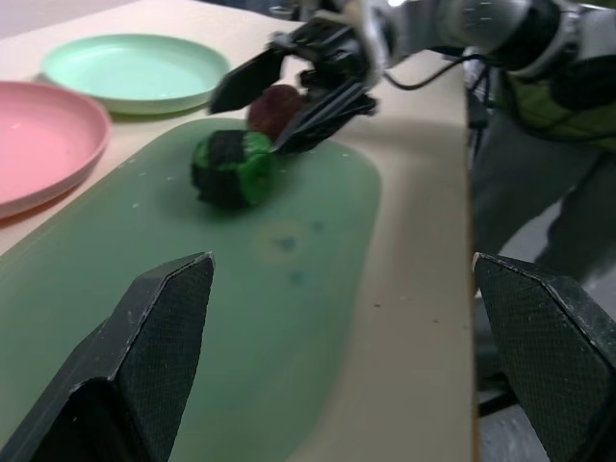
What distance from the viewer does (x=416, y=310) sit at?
23.8 centimetres

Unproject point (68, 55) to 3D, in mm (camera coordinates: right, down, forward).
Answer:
(-266, -198, 421)

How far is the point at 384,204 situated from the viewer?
0.314m

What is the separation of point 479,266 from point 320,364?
0.406 feet

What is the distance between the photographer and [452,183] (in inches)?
13.92

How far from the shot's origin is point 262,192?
0.269 m

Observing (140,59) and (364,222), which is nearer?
(364,222)

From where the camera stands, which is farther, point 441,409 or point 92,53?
point 92,53

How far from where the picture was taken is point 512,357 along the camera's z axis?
0.084 meters

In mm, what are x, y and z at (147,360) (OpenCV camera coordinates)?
(-27, 22, 64)

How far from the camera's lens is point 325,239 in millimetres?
272

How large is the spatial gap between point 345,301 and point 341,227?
6.8cm

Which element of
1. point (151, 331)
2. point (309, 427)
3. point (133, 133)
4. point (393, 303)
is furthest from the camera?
point (133, 133)

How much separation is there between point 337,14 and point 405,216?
160mm

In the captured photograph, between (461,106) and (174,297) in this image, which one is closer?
(174,297)

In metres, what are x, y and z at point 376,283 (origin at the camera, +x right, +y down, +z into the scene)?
(0.045, 0.034, 0.250)

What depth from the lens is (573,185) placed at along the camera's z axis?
797 millimetres

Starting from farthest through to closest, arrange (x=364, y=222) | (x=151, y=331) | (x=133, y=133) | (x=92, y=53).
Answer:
(x=92, y=53), (x=133, y=133), (x=364, y=222), (x=151, y=331)

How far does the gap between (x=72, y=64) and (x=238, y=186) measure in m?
0.310

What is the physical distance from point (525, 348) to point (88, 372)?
81 mm

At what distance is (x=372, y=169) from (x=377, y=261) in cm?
11.4

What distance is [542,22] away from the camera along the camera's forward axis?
29.0 cm

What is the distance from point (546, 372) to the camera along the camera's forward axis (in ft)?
0.236
